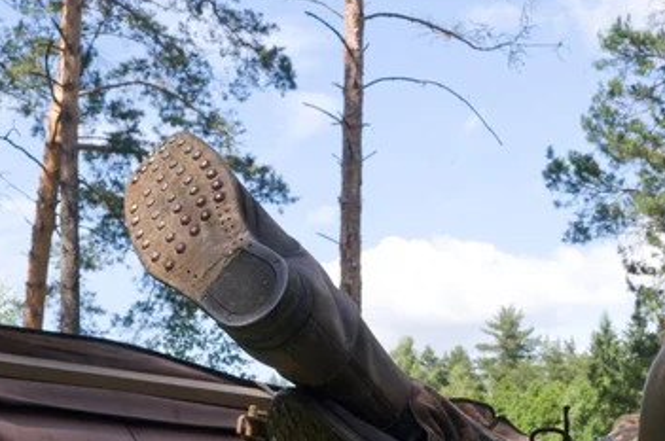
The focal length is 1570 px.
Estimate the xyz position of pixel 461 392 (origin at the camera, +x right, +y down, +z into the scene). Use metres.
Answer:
(4.80, 6.43, 58.74)

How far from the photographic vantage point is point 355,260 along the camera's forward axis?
16.0m

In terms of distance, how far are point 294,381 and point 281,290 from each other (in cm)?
15

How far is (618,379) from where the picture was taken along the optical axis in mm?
25449

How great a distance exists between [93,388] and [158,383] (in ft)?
0.66

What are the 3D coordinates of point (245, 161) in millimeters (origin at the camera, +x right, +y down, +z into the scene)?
(-1092, -736, 19649)

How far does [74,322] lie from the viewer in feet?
57.9

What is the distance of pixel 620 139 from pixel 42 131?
861 centimetres

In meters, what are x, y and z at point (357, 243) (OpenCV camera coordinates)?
(0.25, 0.23, 16.01)

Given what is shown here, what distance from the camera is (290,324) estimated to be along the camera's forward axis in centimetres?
195

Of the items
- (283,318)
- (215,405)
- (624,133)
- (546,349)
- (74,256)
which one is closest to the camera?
(283,318)

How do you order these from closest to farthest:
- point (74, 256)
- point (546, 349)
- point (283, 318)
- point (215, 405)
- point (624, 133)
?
point (283, 318) < point (215, 405) < point (74, 256) < point (624, 133) < point (546, 349)

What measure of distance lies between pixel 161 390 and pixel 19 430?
0.60m

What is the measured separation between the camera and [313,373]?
78.8 inches

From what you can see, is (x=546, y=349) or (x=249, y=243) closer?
(x=249, y=243)

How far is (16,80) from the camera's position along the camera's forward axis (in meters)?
19.9

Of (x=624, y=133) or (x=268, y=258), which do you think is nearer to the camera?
(x=268, y=258)

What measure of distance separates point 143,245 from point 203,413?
2.56 m

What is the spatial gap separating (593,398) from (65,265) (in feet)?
38.6

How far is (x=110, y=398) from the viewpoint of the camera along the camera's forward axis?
14.8 feet

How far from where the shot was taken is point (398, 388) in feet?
7.07

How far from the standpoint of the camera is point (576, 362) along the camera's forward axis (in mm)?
57171

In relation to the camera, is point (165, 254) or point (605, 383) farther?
point (605, 383)
